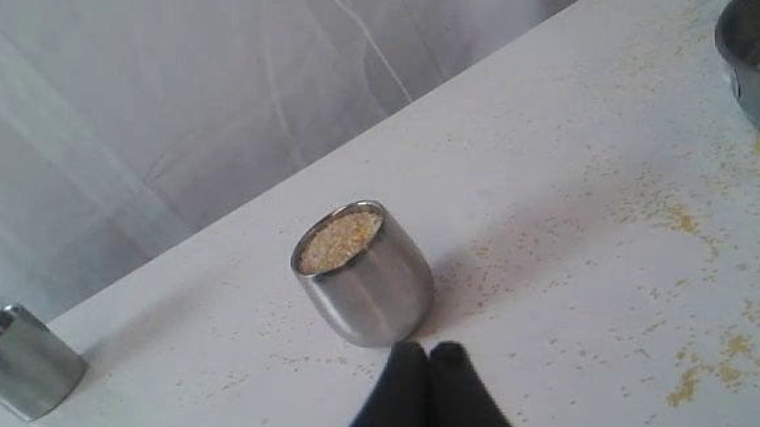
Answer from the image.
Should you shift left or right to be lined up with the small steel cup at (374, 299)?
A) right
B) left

B)

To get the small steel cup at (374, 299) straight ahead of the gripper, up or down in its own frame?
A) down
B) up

A)

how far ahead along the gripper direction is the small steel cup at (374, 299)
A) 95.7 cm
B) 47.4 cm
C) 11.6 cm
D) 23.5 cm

D)

